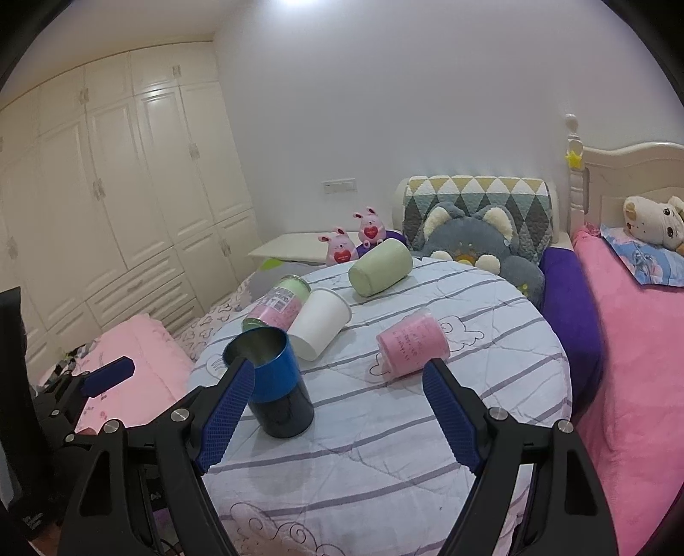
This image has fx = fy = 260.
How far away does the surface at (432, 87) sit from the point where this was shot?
87.4 cm

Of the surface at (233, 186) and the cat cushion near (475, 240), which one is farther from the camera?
the surface at (233, 186)

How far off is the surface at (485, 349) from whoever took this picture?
28.8 cm

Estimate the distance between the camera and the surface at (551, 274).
60.6 cm

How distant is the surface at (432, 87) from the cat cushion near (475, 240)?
75.3 cm

